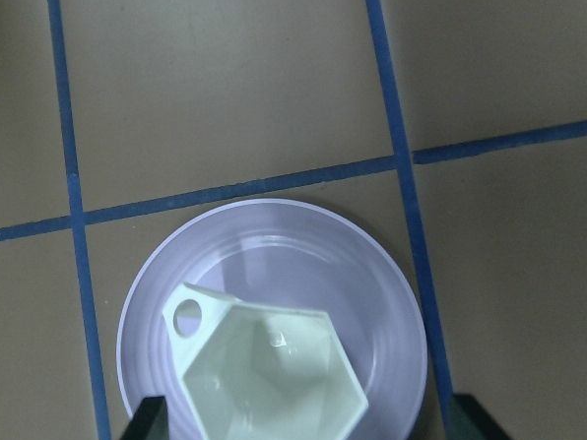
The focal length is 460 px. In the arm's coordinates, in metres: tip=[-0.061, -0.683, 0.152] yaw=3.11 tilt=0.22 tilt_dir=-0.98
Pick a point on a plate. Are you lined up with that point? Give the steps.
Plate: pixel (380, 292)
Going straight down, the gripper lands at: (321, 335)
Error right in the picture ≈ 0.039 m
Error up in the picture ≈ 0.029 m
Picture right, in the arm's axes = (cos(yaw), sin(yaw)) = (cos(3.11), sin(3.11)) = (-1.000, 0.032)
Picture up, in the arm's axes = (-sin(yaw), cos(yaw)) = (-0.032, -1.000)
Move = error right × picture right + error up × picture up = 0.039 × (-1.000, 0.032) + 0.029 × (-0.032, -1.000) = (-0.040, -0.028) m
Target = tip + move = (-0.061, -0.683) + (-0.040, -0.028) = (-0.101, -0.711) m
Length of the move = √((-0.040)² + (-0.028)²) = 0.049 m
Lined up (within 0.02 m)? 0.049 ≥ 0.02, so no
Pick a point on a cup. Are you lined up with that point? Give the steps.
Cup: pixel (266, 391)
Going straight down, the gripper lands at: (321, 335)
Error right in the picture ≈ -0.037 m
Error up in the picture ≈ -0.037 m
Picture right, in the arm's axes = (cos(yaw), sin(yaw)) = (cos(3.11), sin(3.11)) = (-1.000, 0.032)
Picture up, in the arm's axes = (-sin(yaw), cos(yaw)) = (-0.032, -1.000)
Move = error right × picture right + error up × picture up = -0.037 × (-1.000, 0.032) + (-0.037) × (-0.032, -1.000) = (0.038, 0.036) m
Target = tip + move = (-0.061, -0.683) + (0.038, 0.036) = (-0.023, -0.647) m
Length of the move = √(0.038² + 0.036²) = 0.052 m
Lined up (within 0.02 m)? 0.052 ≥ 0.02, so no
